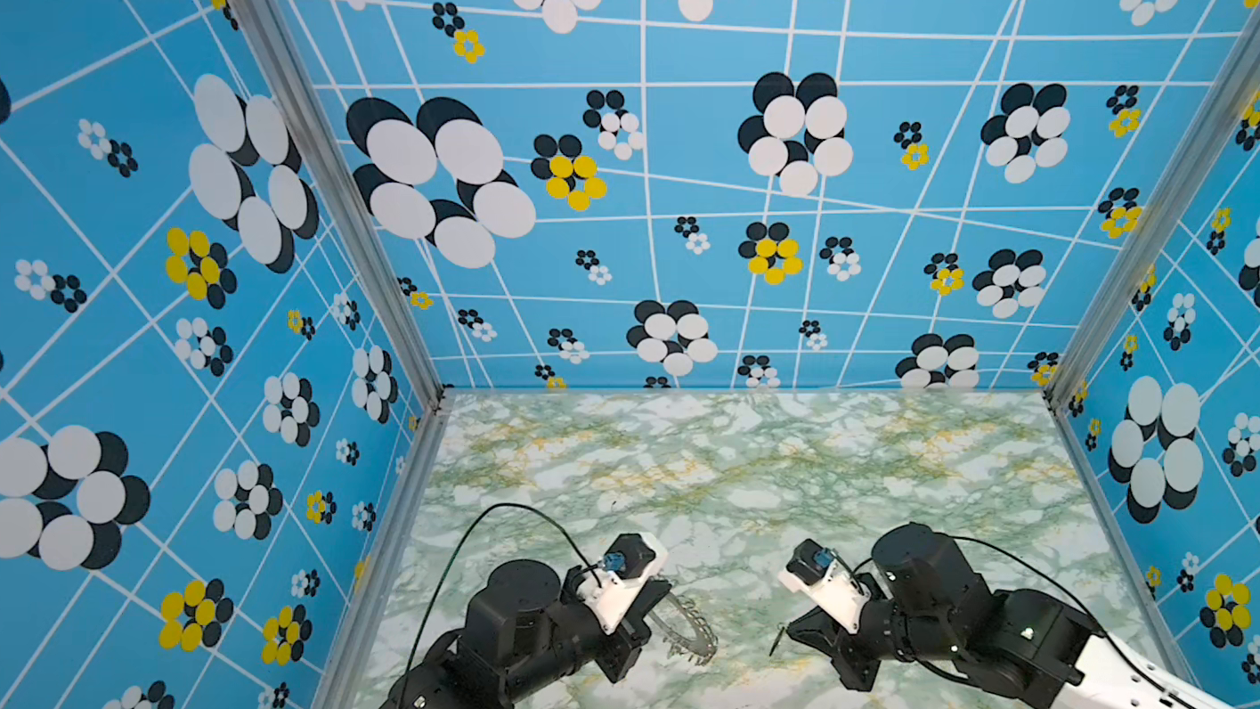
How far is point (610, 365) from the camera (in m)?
1.226
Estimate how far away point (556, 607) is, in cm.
50.7
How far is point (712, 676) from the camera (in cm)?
89.4
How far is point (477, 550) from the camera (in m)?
1.020
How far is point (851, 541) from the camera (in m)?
1.023
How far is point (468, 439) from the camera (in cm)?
115.7
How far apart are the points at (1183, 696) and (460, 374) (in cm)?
115.1
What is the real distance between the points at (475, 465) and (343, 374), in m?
0.246
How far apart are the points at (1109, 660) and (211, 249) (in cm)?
95.4
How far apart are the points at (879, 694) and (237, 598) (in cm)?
80.4
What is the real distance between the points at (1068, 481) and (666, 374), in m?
0.723
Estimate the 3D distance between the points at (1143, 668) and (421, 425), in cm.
116.0
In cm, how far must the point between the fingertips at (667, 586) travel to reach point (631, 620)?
9.3
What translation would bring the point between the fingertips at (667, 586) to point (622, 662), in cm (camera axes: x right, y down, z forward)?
-3.5, 5.0, -9.2
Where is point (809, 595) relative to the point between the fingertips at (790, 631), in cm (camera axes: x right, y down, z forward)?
0.6, -6.0, -9.3
